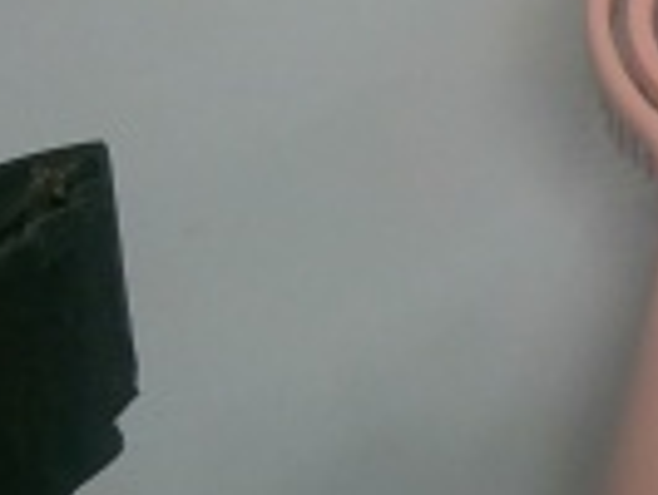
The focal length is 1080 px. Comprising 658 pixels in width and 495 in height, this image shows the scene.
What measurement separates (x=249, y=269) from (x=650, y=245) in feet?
0.307

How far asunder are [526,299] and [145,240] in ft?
0.312

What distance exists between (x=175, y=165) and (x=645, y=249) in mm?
121

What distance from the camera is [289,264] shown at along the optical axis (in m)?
0.260

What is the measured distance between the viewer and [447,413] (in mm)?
230

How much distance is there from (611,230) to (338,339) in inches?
2.60

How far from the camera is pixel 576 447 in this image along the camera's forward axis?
218 millimetres

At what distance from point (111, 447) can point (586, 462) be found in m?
0.145

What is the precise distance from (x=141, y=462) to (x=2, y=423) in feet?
0.555

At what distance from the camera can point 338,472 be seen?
0.230 meters

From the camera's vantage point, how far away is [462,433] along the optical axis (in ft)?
0.743

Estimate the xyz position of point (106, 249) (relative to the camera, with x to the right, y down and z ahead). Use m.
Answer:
(-0.016, 0.000, 0.088)

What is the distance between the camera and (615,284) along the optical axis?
0.234 metres

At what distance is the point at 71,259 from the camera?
0.085 meters

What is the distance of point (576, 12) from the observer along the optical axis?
27.9 cm

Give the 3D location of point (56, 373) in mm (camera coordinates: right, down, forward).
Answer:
(-19, 9, 84)

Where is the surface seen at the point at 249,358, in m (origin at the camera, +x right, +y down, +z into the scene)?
(-0.016, 0.024, 0.250)

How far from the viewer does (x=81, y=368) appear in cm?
8.6
